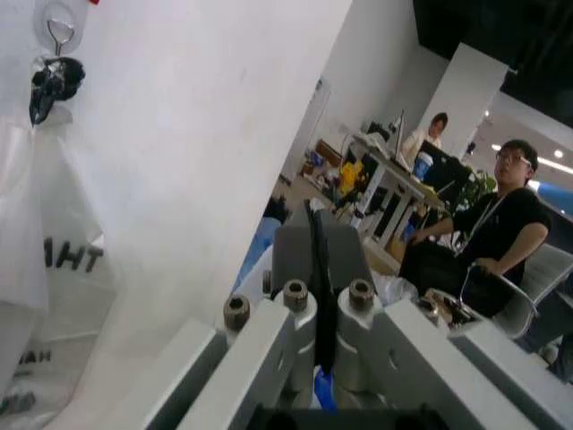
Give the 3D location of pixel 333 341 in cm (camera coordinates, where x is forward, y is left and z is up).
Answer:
(9.8, -1.6, -3.2)

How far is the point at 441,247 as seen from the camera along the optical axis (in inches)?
73.41

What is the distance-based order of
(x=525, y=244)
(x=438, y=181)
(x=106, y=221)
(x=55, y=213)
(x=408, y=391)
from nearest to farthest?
(x=408, y=391), (x=55, y=213), (x=106, y=221), (x=525, y=244), (x=438, y=181)

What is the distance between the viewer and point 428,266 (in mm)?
1776

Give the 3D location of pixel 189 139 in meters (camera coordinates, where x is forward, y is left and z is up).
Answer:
(0.460, 0.155, 0.093)

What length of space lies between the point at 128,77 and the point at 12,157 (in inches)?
5.15

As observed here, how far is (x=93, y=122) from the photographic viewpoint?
0.33m

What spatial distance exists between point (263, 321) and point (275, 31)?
0.51 meters

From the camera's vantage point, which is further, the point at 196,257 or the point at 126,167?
the point at 196,257

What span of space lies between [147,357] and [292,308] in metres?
0.65

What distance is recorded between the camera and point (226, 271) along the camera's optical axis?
0.74m

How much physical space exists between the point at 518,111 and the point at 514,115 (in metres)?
0.07

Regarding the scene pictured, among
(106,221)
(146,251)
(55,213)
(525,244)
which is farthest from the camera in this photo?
(525,244)

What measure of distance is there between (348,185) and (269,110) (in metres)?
3.81

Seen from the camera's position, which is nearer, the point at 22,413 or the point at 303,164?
the point at 22,413

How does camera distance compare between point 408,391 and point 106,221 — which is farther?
point 106,221

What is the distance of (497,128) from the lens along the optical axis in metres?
4.85

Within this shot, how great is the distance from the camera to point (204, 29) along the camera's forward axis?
397mm

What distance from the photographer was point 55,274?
1.203 ft

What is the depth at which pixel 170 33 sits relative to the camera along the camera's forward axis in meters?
0.36

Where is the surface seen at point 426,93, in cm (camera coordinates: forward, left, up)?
(507.2, -247.7, 163.0)

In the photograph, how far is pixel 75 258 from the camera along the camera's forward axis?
0.37 meters

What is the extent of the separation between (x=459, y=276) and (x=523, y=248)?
0.33 metres
